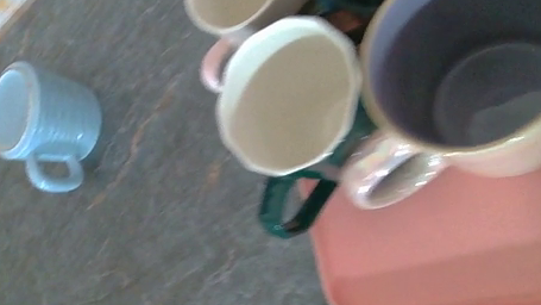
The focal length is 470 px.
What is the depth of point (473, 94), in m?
0.290
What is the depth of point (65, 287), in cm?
54.7
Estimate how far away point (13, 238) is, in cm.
62.8
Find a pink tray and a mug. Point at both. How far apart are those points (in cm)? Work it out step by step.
Pink tray: at (477, 247), depth ≈ 28.3 cm
Mug: at (44, 118), depth ≈ 46.3 cm
Offset across the image ≈ 35.1 cm
Depth offset = 46.3 − 28.3 = 18.0 cm
Straight-line distance = √(offset across the image² + depth offset²) = √(35.1² + 18.0²) = 39.4 cm
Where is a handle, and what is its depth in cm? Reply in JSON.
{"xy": [388, 169], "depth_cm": 22.5}
